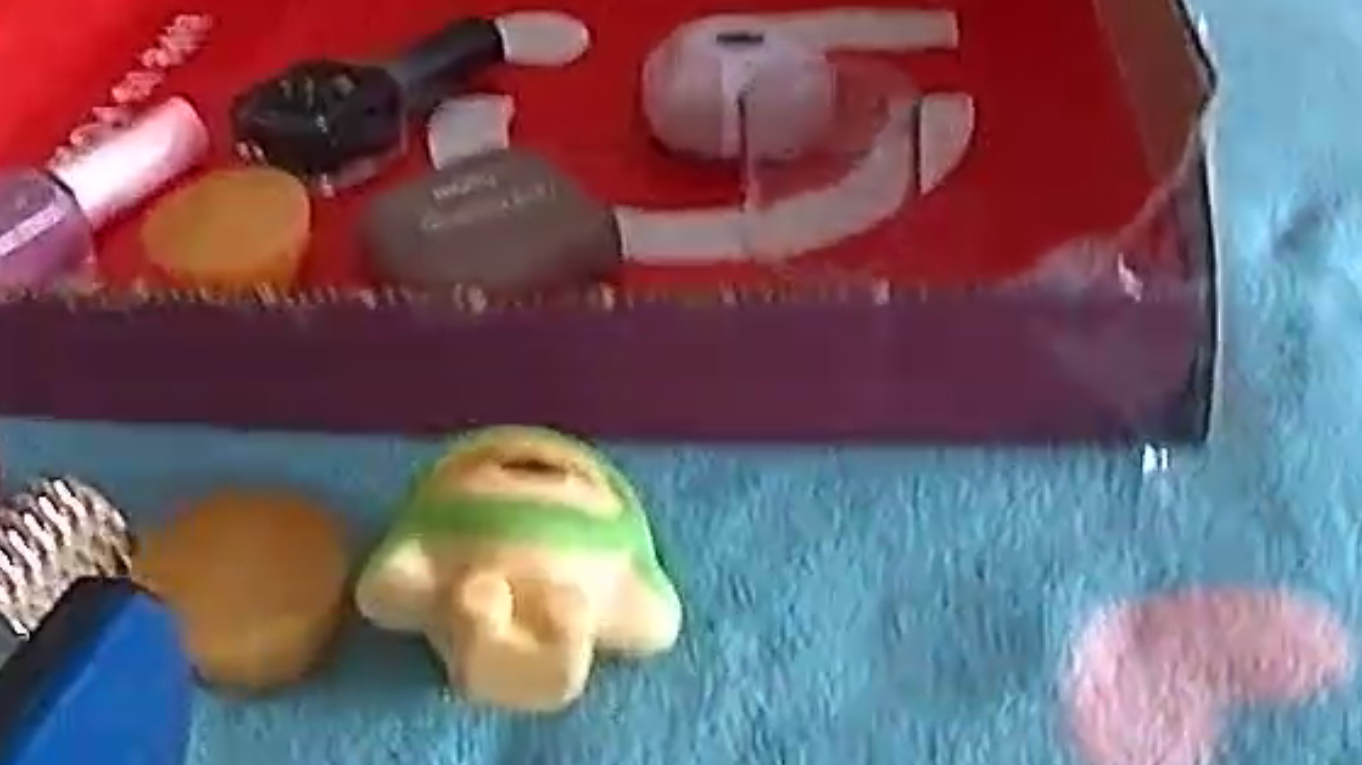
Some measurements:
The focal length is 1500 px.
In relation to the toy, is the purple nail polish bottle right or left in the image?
left

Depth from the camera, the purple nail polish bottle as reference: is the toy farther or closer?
closer

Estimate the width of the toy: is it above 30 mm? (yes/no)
yes

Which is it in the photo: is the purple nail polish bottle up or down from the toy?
up

